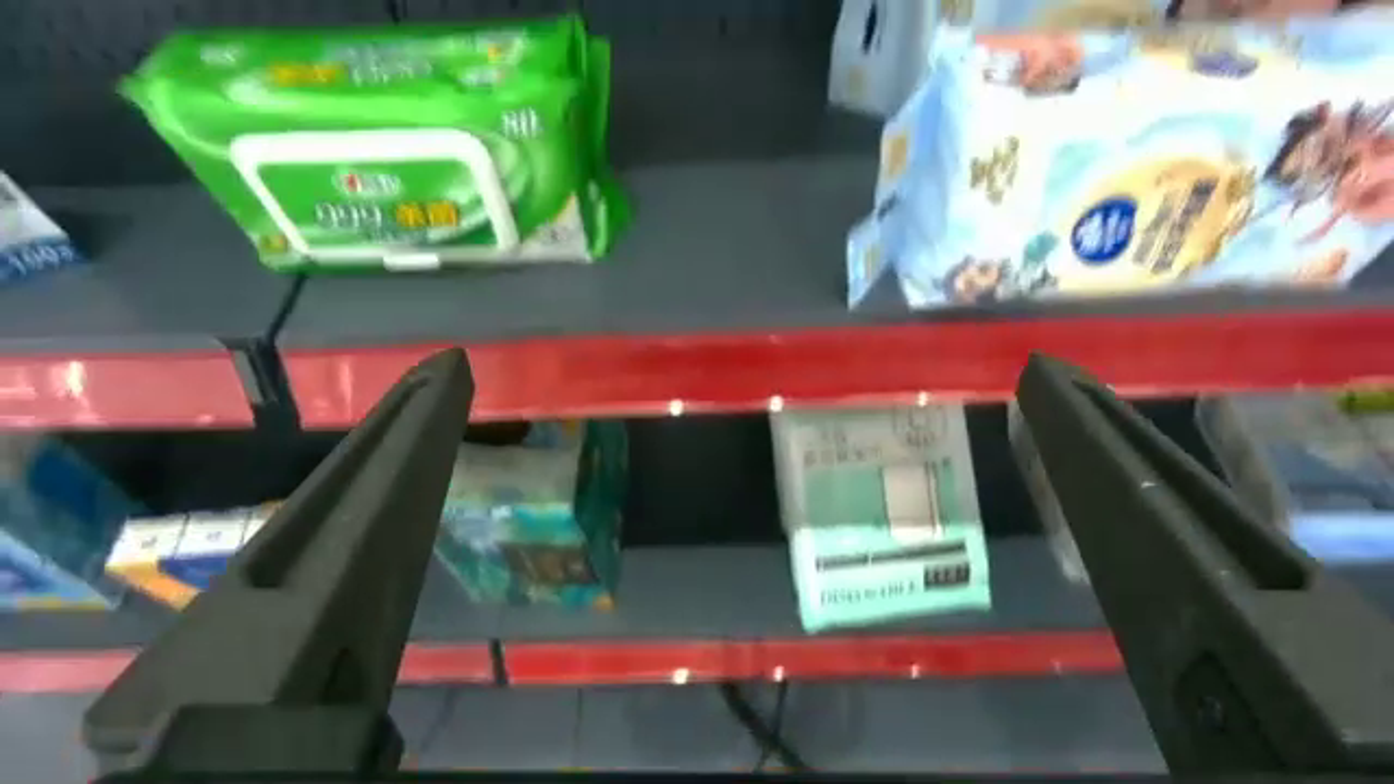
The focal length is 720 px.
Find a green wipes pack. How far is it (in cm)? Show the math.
Location: (395, 144)
Edge pixels: (182, 156), (604, 138)
Apparent span = √((604 − 182)² + (156 − 138)²) = 422 px
True span ≈ 18.4 cm
Depth = focal length × true span / apparent span = 720 × 18.4 / 422 = 31.4 cm
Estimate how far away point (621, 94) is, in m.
0.473
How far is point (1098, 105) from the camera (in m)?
0.259
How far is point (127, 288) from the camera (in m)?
0.366
